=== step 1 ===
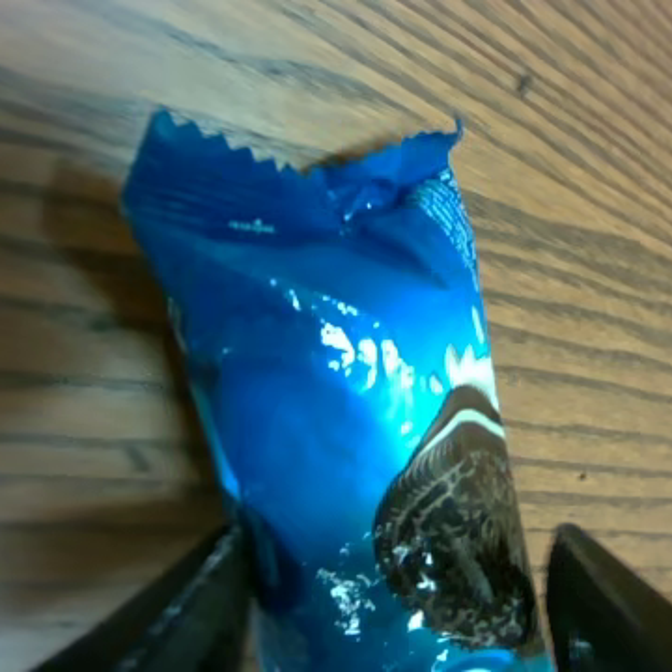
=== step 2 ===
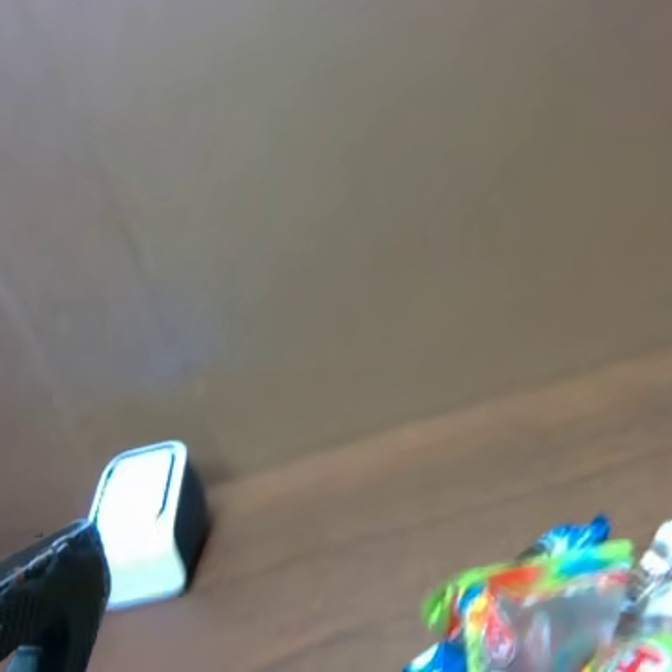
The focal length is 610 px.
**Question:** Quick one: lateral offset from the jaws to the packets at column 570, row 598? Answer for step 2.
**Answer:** 3.9 inches to the right

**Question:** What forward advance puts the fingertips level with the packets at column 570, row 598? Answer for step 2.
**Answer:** 7.1 inches

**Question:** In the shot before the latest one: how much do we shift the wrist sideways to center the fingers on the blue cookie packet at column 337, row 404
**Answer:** 0.3 inches to the left

